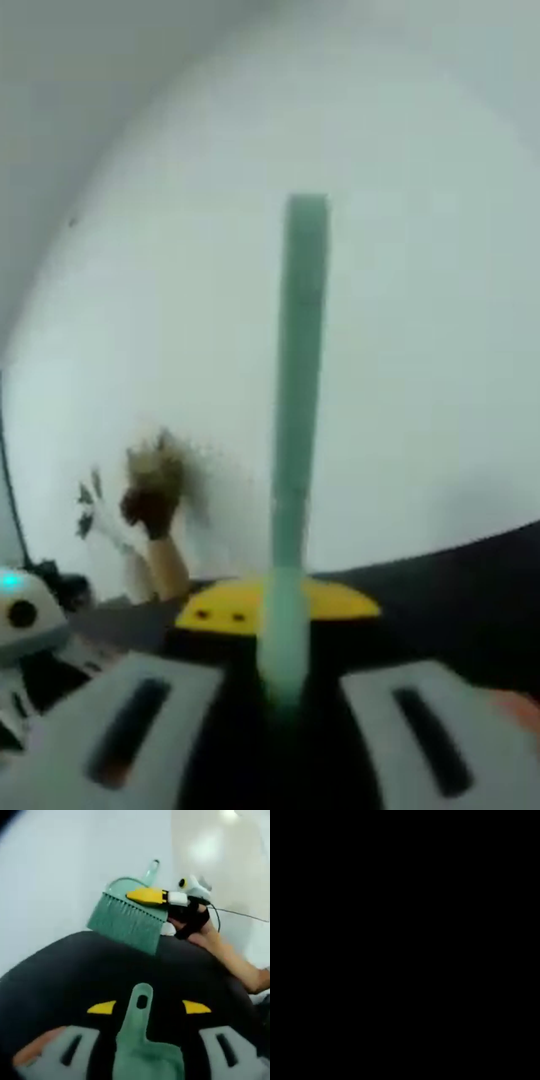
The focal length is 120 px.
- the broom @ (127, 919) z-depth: 0.179 m
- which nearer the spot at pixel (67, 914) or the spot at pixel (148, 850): The spot at pixel (148, 850)
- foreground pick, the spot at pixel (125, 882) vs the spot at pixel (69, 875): The spot at pixel (125, 882)
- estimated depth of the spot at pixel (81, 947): 0.406 m
